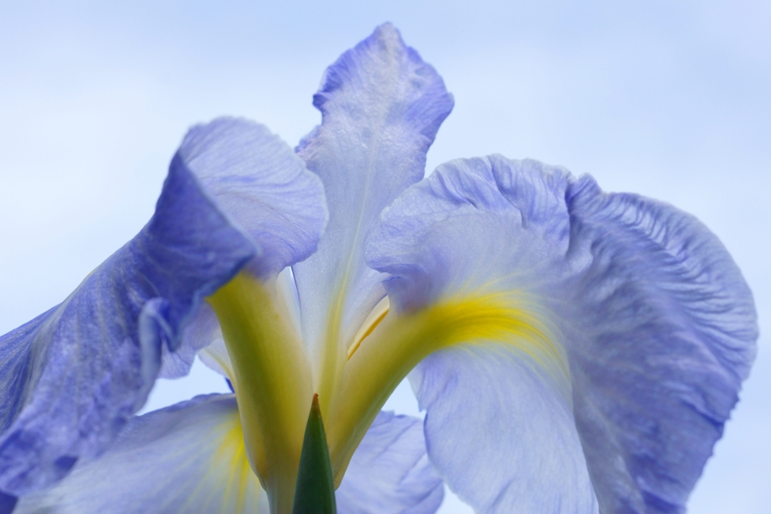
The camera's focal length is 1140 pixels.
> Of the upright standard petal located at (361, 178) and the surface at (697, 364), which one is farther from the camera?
upright standard petal located at (361, 178)
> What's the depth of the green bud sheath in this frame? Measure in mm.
148
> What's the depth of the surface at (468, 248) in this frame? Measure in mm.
168
